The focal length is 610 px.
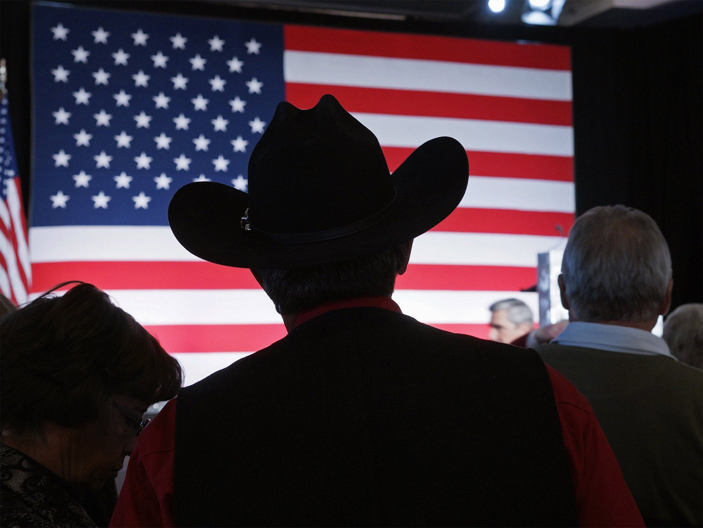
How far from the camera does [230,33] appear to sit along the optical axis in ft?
11.7

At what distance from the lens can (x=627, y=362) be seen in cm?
117

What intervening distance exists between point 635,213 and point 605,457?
68cm

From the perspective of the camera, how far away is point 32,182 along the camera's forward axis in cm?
322

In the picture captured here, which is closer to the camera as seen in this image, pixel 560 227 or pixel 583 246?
pixel 583 246

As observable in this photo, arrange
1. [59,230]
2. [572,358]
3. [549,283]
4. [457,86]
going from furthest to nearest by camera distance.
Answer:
1. [457,86]
2. [59,230]
3. [549,283]
4. [572,358]

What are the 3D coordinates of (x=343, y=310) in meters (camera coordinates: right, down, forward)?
(-0.01, 0.06, 0.72)

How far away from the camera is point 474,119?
383 cm

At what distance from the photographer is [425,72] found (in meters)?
3.77

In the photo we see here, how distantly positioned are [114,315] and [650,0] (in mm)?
4400

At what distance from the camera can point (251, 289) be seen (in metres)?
3.43

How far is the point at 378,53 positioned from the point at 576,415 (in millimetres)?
3351

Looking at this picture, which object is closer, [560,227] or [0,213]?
[0,213]

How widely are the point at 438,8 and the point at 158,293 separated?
253cm

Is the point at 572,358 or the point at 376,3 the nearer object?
the point at 572,358

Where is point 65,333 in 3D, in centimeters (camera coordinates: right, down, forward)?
(-43, 10, 91)

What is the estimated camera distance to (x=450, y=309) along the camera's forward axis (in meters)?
3.64

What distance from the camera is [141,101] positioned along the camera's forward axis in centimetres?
338

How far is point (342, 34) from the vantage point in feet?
12.1

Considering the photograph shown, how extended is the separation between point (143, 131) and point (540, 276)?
2.24 meters

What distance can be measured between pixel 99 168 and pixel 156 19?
36.0 inches

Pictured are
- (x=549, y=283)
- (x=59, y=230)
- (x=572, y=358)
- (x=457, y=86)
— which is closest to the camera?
(x=572, y=358)

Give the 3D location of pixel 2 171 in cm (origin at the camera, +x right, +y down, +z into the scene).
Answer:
(-166, -44, 291)
